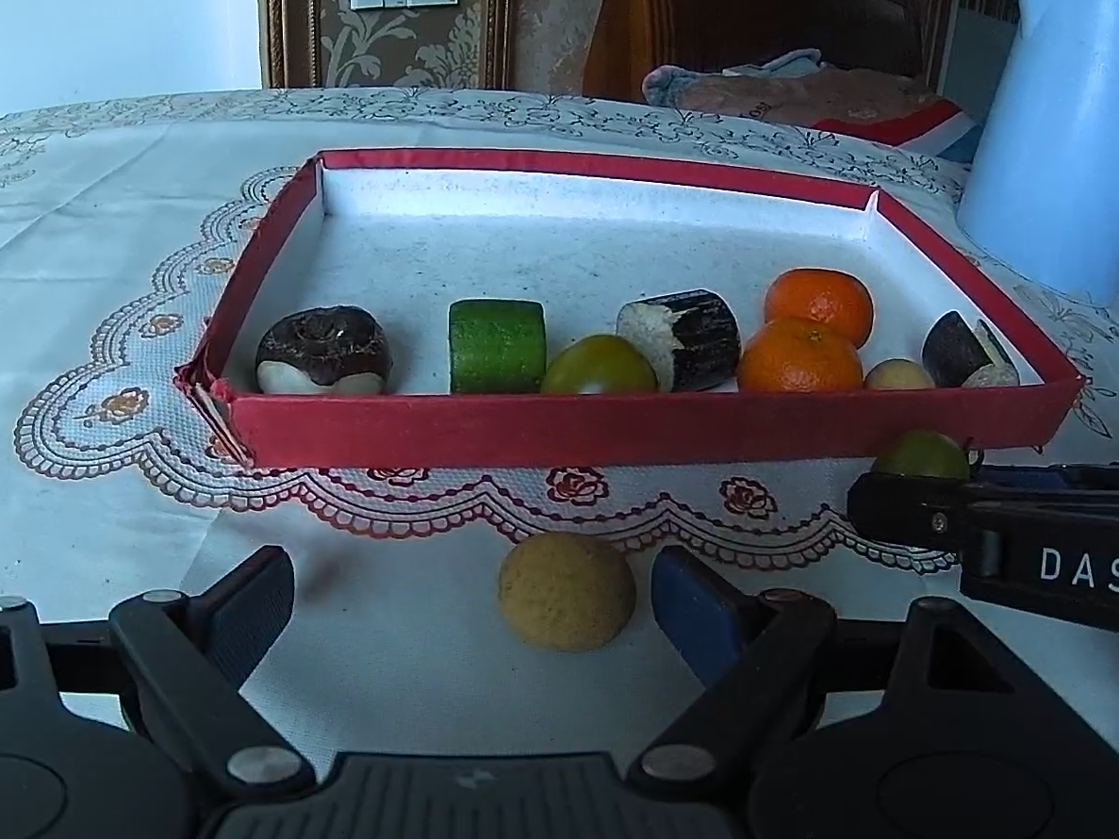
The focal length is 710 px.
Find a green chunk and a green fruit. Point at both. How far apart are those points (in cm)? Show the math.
Green chunk: at (499, 353), depth ≈ 21.1 cm
Green fruit: at (599, 362), depth ≈ 20.2 cm
Difference in the image plane ≈ 2.9 cm
Depth difference = 21.1 - 20.2 = 0.9 cm
Distance = √(difference in the image plane² + depth difference²) = √(2.9² + 0.9²) = 3.0 cm
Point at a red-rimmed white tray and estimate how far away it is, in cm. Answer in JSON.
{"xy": [399, 235], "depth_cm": 33.0}
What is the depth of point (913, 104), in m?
1.427
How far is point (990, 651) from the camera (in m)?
0.069
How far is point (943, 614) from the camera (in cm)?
8.2
